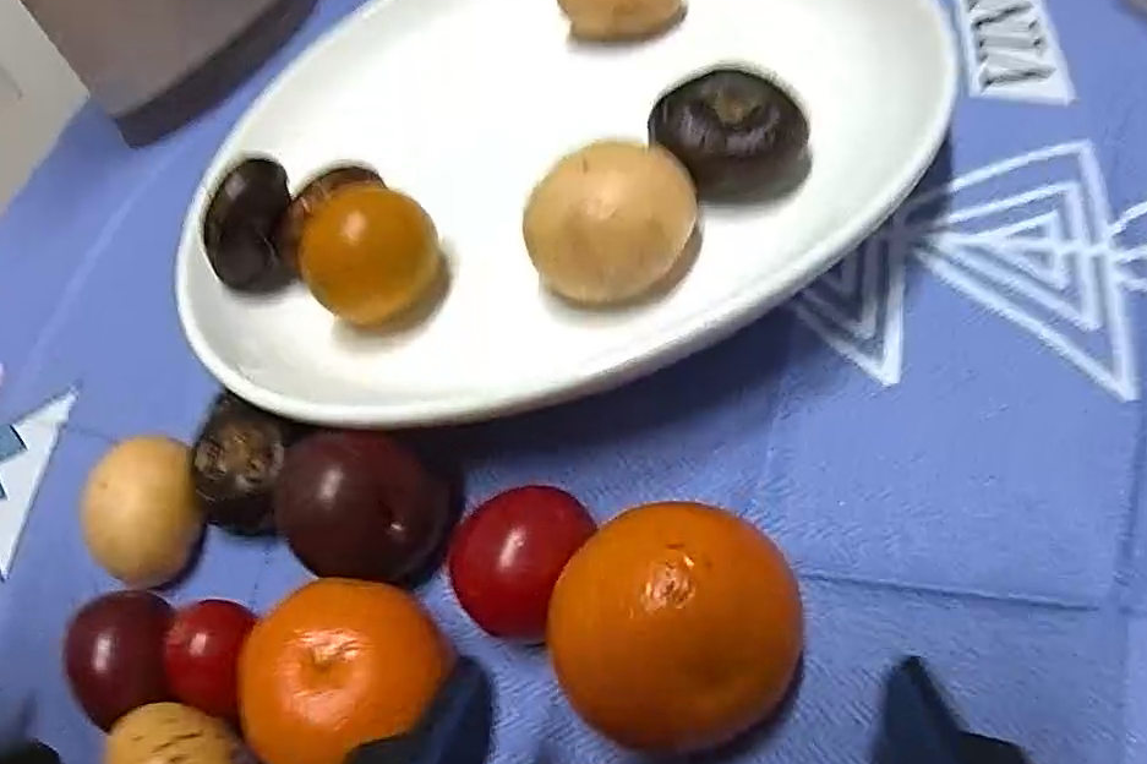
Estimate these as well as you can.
Which way must the dark chestnut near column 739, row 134 move to reach the plate near column 453, row 83, left or right?
Answer: left
Toward the mandarin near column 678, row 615: does the plate near column 453, row 83 go closer to the camera or farther from the camera?
Answer: closer
Looking at the picture, is the plate near column 453, row 83 down or up from the mandarin? Just say which.
Answer: up
Would the mandarin be too wide for fingers opened to 6.6 cm? Write 1 for yes and 0 for no.
Answer: 0
